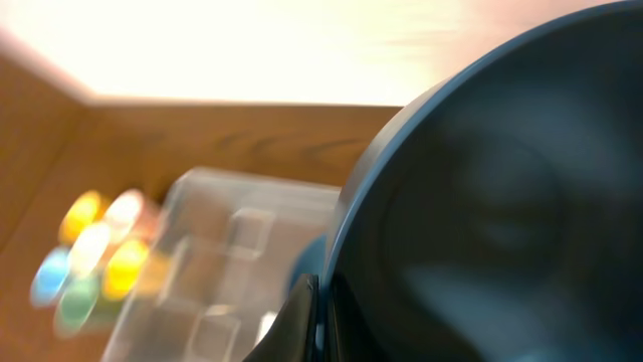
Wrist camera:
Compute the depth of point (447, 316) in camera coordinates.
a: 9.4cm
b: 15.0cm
b
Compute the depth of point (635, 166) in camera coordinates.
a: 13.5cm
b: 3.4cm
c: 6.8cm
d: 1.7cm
a
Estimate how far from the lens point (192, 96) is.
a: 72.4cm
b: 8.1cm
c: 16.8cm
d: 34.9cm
a
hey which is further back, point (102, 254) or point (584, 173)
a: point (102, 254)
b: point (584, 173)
a
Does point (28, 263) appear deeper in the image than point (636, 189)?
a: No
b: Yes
b
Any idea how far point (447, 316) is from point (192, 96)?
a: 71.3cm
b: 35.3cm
a
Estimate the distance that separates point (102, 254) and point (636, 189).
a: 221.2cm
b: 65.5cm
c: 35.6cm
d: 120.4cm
b
